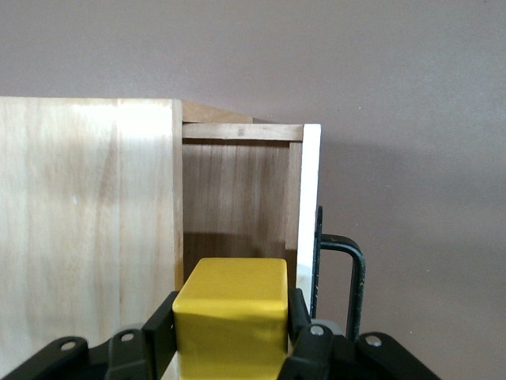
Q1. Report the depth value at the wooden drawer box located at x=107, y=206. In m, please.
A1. Roughly 0.18 m from the viewpoint.

